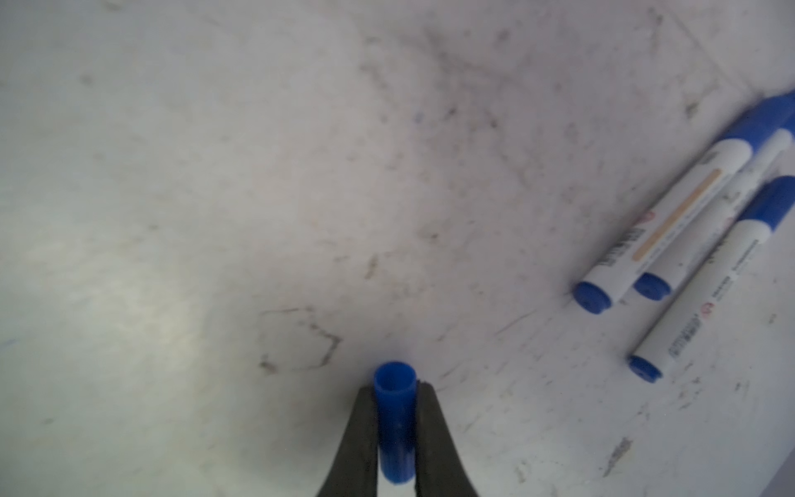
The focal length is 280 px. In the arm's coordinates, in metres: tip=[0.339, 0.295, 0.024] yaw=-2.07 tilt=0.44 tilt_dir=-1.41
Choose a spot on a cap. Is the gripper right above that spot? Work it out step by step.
Cap: pixel (394, 430)
Where the gripper would land: (389, 400)
Offset right in the picture ~ -0.003 m
Offset up in the picture ~ -0.001 m
Picture right, in the arm's axes = (cos(yaw), sin(yaw)) = (cos(-2.07), sin(-2.07)) = (-0.479, -0.878)
Picture up, in the arm's axes = (-sin(yaw), cos(yaw)) = (0.878, -0.479)
Move = offset right * picture right + offset up * picture up = -0.003 * (-0.479, -0.878) + (-0.001) * (0.878, -0.479) = (0.001, 0.003) m
Goal = tip + move = (0.339, 0.295) + (0.001, 0.003) = (0.340, 0.298) m
Length of the move = sqrt(0.001**2 + 0.003**2) = 0.003 m
Lined up (within 0.02 m)? 0.003 < 0.02, so yes
